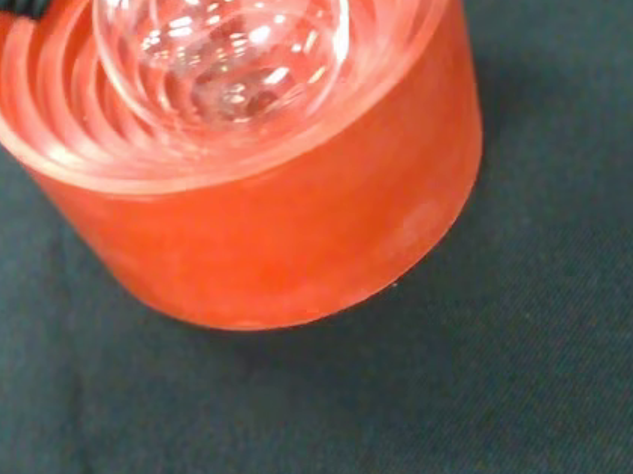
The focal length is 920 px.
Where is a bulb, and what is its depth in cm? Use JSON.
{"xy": [227, 64], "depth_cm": 17.7}
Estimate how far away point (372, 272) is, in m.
0.18
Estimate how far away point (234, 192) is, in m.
0.15
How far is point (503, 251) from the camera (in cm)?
18.4
